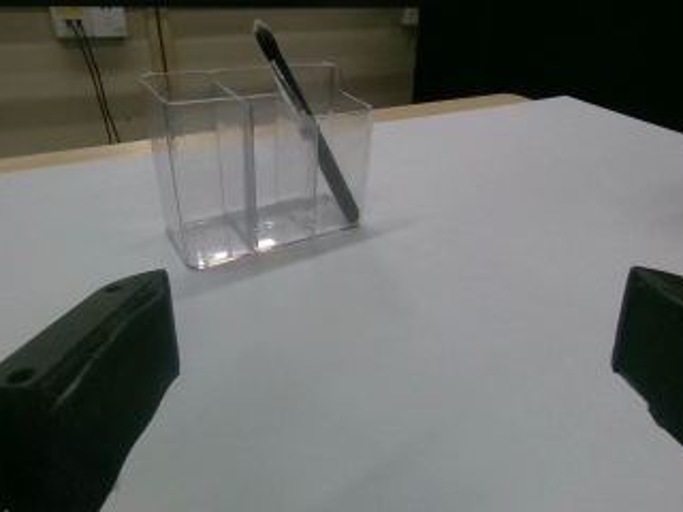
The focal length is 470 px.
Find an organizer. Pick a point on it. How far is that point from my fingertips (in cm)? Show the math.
Where the fingertips would meet: at (388, 286), depth ≈ 11.4 cm
Organizer: at (242, 148), depth ≈ 25.3 cm
Forward = object depth - fingertip depth = 25.3 - 11.4 = 13.9 cm
Right of the fingertips ≈ -6.8 cm
Down from the fingertips ≈ -6.7 cm
Total distance = √(forward² + right² + down²) = √(13.9² + (-6.8)² + (-6.7)²) = 16.9 cm
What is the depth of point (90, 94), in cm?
127.3
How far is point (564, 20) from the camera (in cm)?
120.6
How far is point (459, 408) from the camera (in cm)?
20.9
